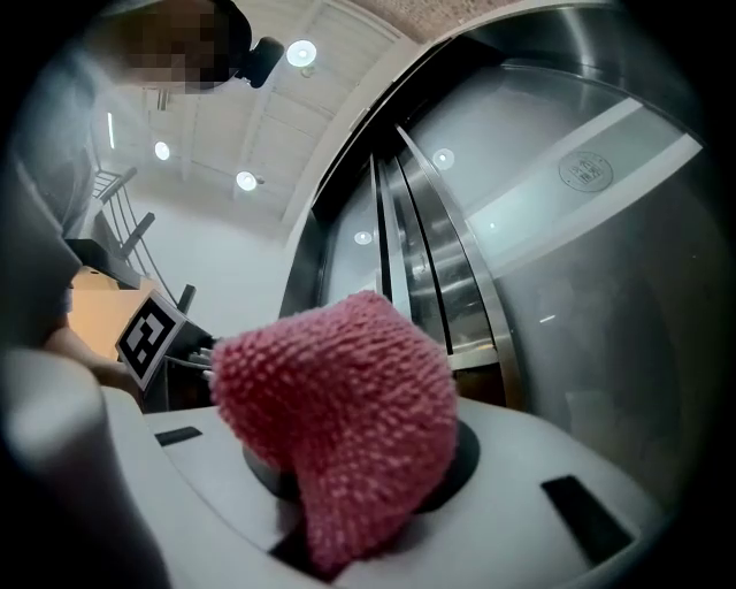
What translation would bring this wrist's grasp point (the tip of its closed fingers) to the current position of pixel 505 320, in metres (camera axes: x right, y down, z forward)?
(0.195, -0.017, 0.092)

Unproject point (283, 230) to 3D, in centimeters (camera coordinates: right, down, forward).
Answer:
(-256.6, -192.9, 480.9)

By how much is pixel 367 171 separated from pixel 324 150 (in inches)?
119.32

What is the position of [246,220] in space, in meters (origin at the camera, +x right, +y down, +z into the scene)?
(-3.510, -2.137, 4.211)

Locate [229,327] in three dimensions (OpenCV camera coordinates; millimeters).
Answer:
(-2867, 695, 3005)

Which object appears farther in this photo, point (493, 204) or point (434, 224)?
point (434, 224)

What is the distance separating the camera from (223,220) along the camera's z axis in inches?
148.23

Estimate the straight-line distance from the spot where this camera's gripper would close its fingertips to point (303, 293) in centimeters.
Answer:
114.0

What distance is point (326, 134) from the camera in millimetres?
2858

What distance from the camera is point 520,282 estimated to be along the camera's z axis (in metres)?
0.27

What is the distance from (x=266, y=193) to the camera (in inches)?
165.96

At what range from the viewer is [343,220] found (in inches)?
49.29

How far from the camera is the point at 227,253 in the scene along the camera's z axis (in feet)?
11.65

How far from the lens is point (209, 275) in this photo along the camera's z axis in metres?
3.12

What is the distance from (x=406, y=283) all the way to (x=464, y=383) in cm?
30.5

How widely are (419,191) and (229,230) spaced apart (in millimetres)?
5230

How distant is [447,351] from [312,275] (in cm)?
112.7

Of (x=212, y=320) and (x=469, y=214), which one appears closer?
(x=469, y=214)

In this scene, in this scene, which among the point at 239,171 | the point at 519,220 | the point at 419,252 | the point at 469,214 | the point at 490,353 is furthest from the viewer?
the point at 239,171

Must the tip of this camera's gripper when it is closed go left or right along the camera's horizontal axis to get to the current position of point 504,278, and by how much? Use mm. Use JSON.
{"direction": "right", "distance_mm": 282}

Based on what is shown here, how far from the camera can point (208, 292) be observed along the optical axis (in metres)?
2.98

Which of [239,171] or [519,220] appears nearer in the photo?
[519,220]

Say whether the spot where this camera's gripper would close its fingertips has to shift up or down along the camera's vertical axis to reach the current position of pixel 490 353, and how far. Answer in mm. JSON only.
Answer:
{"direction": "down", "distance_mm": 30}

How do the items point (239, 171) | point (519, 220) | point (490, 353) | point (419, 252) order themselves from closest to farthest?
point (490, 353) < point (519, 220) < point (419, 252) < point (239, 171)

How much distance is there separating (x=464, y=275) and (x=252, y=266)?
4.71 metres

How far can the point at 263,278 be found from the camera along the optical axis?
389.7 cm

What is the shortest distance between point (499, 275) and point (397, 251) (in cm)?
34.3
